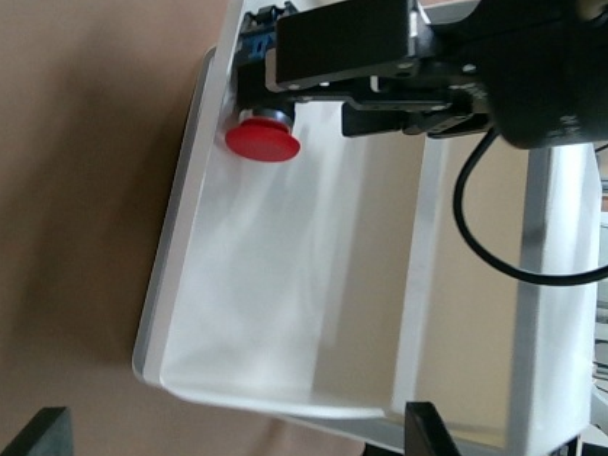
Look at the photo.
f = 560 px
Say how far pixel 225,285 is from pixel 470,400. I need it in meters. 0.149 m
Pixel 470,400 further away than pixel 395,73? yes
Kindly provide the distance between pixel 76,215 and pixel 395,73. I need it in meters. 0.252 m
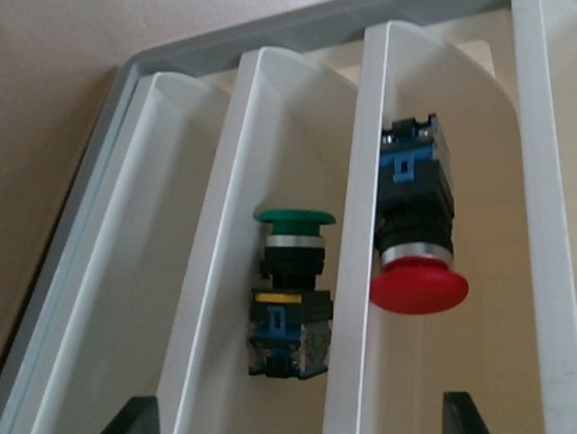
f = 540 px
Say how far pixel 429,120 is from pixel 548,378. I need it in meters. 0.113 m
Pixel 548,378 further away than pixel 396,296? no
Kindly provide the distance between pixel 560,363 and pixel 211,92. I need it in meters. 0.227 m
